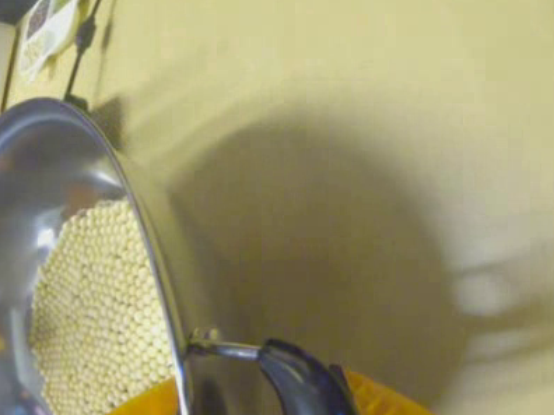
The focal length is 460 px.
Question: Tell me how far into the scene the surface at 38,227 sits, measured from the camera. (in inches) Leave out the unit.
Answer: 10.3

Question: which one closer to camera, the surface at 449,278 or the surface at 179,164?
Answer: surface at 449,278

Question: How far is the surface at 294,414 away from the surface at 38,227? (in inches) Leave out the unit.
Answer: 9.0

Question: Figure out whether the surface at 52,164 or the surface at 294,362 is nearer the camera.
Answer: surface at 294,362

Question: Tell me the distance from the camera to the surface at 431,162. (in inches) Leave out the unit.
Answer: 9.1

Question: Depth to the surface at 294,414, please. (in inches) Leave out the unit.
Answer: 4.1

Question: Give the 3D distance separating the surface at 449,278 and the surface at 52,164. (in inches) Leave out the unit.
Answer: 9.1

